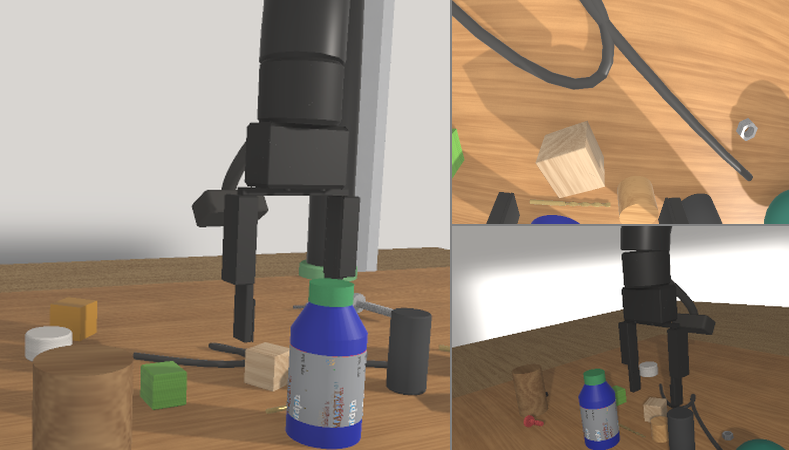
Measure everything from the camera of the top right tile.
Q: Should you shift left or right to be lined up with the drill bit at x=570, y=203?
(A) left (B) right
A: A
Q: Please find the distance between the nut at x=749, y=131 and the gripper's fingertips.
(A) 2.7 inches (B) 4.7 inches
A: B
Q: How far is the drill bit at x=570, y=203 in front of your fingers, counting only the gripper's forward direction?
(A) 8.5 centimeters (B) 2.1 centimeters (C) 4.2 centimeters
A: C
